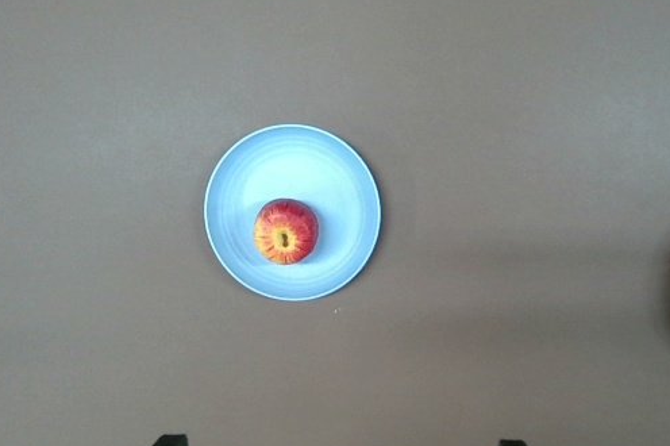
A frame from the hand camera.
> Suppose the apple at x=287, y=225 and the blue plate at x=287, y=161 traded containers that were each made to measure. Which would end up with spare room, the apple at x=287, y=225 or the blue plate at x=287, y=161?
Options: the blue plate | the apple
the apple
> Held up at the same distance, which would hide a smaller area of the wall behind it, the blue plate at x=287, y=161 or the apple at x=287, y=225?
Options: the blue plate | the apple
the apple
